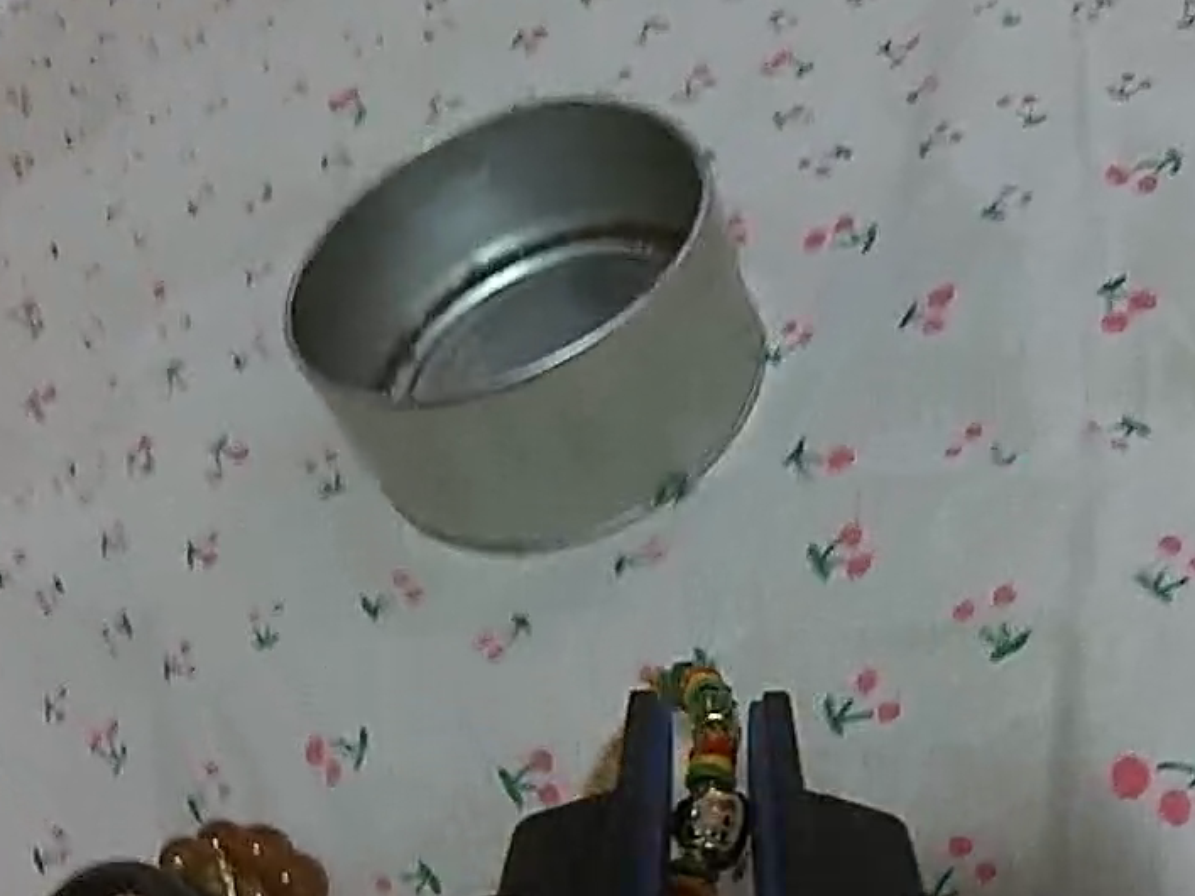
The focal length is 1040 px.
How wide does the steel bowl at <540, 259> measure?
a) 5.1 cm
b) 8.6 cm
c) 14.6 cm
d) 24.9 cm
b
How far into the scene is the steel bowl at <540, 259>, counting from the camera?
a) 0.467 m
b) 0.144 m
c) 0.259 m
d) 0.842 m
c
